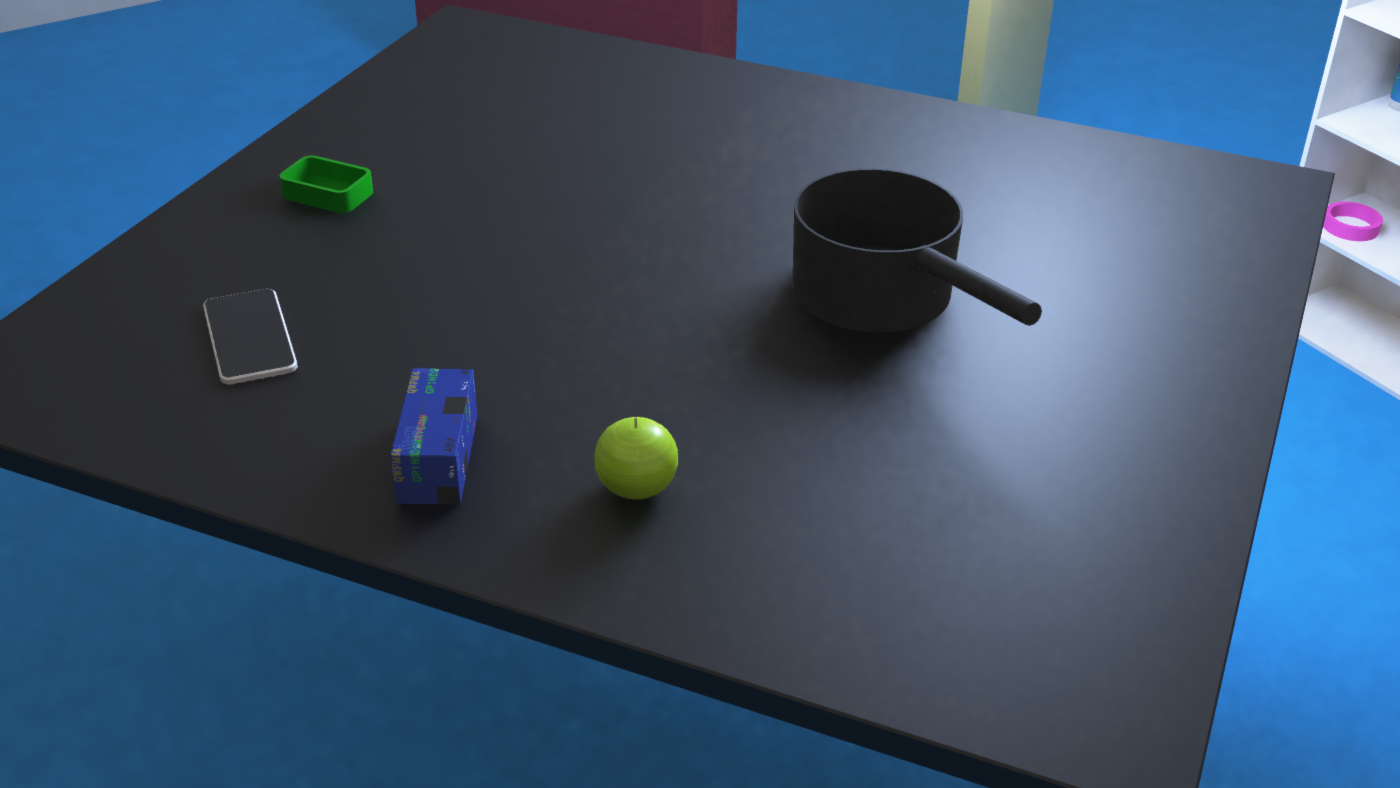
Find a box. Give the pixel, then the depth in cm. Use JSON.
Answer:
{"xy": [434, 437], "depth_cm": 137.7}

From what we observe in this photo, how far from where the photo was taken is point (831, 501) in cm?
139.9

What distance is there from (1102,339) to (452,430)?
0.66 meters

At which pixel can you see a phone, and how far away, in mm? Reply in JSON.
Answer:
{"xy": [249, 336], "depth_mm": 1578}

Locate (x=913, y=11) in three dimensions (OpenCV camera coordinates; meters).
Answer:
(0.528, -0.945, 3.977)

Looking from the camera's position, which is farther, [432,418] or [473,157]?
[473,157]

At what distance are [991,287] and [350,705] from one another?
3.573 feet

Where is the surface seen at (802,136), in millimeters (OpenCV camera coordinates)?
(124, -313, 1954)

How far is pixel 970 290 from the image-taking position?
1.49 meters

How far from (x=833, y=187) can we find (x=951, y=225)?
0.429ft

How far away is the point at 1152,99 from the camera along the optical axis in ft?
11.79

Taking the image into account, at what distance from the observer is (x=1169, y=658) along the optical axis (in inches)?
49.24

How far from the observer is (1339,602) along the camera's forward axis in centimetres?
228.8

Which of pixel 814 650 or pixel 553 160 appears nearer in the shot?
pixel 814 650

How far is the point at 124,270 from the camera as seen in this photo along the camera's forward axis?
5.540 feet

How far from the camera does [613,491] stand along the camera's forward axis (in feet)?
4.52

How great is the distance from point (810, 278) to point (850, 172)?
0.473 feet

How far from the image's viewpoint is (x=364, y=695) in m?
2.12

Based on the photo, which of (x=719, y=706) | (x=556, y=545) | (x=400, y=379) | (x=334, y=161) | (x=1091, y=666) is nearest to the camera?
(x=1091, y=666)
